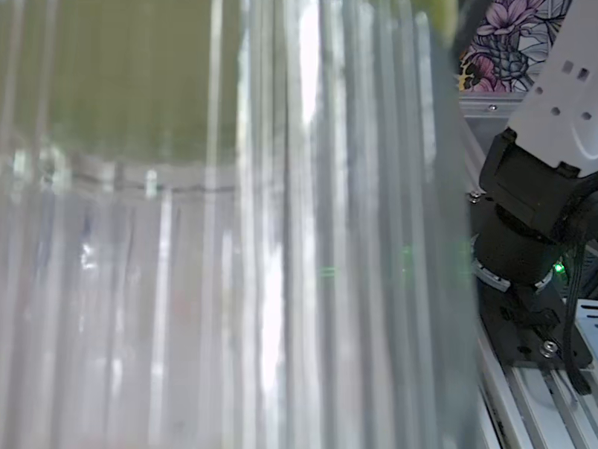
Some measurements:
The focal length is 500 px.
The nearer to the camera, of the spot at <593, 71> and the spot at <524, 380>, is the spot at <593, 71>.
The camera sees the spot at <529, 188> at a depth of 44.3cm.
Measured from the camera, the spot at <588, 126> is 39.4cm away.
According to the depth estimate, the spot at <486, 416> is 44.9cm from the camera.
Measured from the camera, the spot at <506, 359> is 47.7cm away.
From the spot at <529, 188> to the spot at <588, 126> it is 6.1cm.
